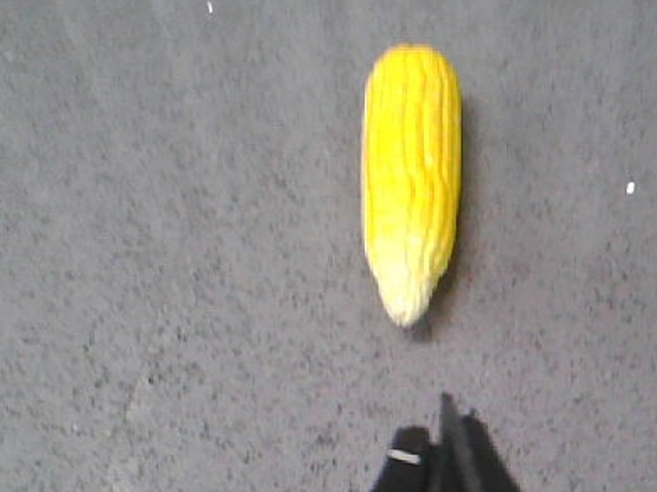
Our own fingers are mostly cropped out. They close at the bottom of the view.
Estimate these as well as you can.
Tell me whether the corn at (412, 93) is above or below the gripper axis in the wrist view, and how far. 0.2 cm up
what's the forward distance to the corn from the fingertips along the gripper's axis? 32.4 cm
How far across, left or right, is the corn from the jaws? 1.3 cm to the left
